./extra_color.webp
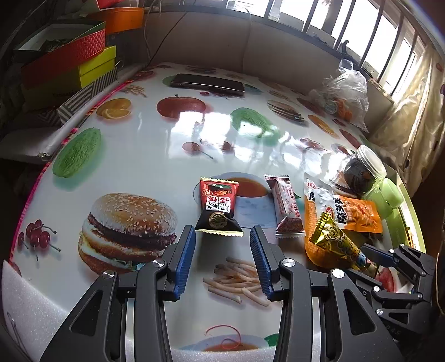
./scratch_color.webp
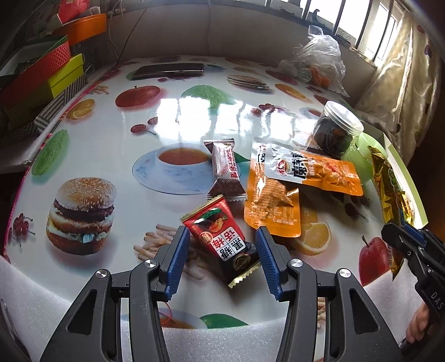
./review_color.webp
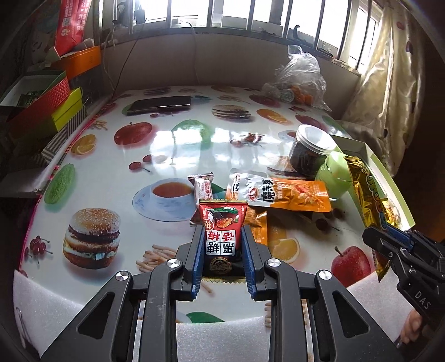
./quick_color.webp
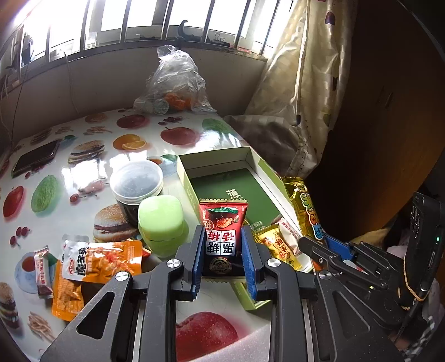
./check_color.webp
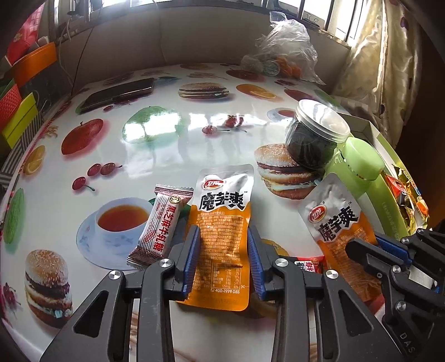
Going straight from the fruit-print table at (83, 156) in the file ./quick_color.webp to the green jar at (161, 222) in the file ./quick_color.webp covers 280 mm.
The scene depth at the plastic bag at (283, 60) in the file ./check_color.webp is 353 mm.
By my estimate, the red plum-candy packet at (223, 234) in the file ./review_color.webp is 114 mm from the camera.
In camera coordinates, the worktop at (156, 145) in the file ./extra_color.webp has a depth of 194 mm.
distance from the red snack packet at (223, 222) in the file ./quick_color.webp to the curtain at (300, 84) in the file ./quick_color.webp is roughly 611 mm
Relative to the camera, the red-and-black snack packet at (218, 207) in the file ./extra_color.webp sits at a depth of 141 mm.
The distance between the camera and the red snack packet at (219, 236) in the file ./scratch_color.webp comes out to 118 mm.
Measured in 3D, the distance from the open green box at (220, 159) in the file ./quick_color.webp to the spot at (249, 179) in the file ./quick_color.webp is 67 mm.
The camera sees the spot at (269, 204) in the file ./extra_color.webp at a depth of 176 mm.
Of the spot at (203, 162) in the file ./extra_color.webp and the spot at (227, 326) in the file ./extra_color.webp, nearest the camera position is the spot at (227, 326) in the file ./extra_color.webp.
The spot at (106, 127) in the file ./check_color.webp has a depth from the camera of 202 mm.
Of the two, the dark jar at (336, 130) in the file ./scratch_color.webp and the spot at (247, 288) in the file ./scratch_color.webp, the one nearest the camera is the spot at (247, 288) in the file ./scratch_color.webp.
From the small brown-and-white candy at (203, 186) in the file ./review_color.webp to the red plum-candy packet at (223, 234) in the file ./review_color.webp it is 96 mm.
